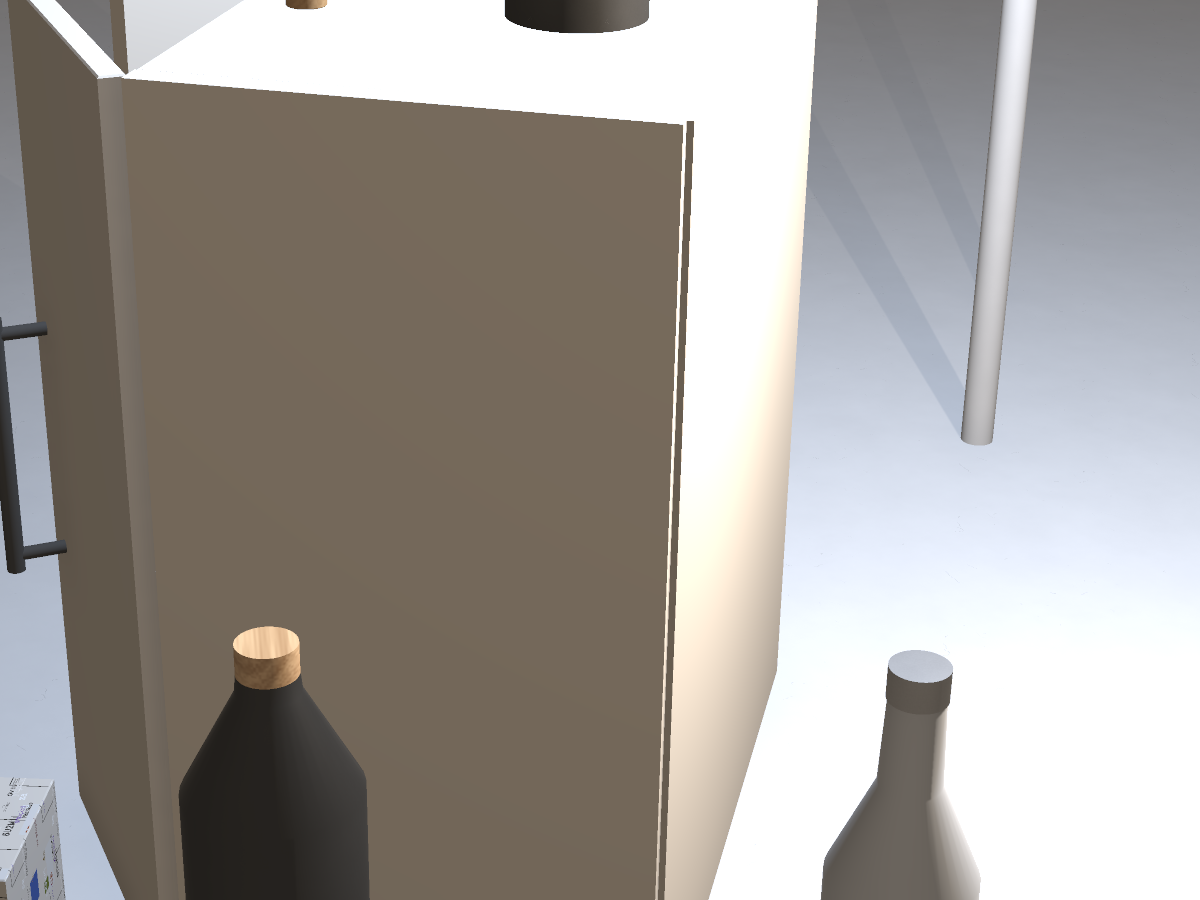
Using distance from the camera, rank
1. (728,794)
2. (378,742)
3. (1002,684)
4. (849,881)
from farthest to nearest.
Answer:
(1002,684) → (728,794) → (378,742) → (849,881)

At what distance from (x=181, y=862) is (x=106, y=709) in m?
0.121

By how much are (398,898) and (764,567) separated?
1.242 ft

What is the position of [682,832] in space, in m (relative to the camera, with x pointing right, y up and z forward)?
(0.045, -0.209, 1.239)

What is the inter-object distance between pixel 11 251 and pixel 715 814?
4.305ft

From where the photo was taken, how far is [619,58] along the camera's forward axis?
1115 mm

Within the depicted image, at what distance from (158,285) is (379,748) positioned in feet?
0.884

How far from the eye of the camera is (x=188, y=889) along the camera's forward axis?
3.520ft

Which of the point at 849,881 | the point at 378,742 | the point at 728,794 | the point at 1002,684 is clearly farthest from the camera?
the point at 1002,684

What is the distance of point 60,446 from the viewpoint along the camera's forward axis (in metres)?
1.326

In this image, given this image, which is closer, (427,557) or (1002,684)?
(427,557)

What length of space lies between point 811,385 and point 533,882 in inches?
38.89

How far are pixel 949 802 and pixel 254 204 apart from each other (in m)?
0.435

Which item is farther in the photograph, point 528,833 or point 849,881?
point 528,833

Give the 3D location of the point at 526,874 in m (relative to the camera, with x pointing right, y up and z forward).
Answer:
(-0.039, -0.224, 1.201)

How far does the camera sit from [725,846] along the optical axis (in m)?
1.439

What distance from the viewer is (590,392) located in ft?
3.536

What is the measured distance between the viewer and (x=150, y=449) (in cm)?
114.4

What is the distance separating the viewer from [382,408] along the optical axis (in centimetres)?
110.6

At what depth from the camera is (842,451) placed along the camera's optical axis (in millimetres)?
1985

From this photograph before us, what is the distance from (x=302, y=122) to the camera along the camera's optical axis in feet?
3.455

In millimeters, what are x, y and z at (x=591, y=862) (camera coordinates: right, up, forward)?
(-4, -216, 1189)

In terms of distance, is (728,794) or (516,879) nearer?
(516,879)
